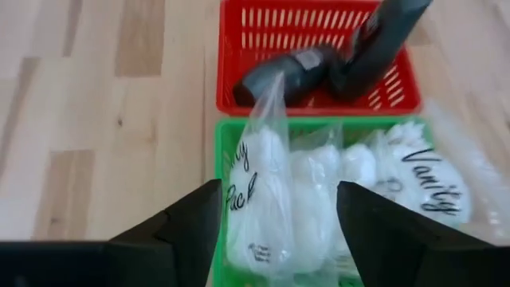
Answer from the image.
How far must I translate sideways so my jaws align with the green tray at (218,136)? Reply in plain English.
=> The horizontal offset in the image from the tool tip to the green tray at (218,136) is 0.035 m to the left.
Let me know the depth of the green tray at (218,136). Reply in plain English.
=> In camera coordinates, the green tray at (218,136) has a depth of 0.173 m.
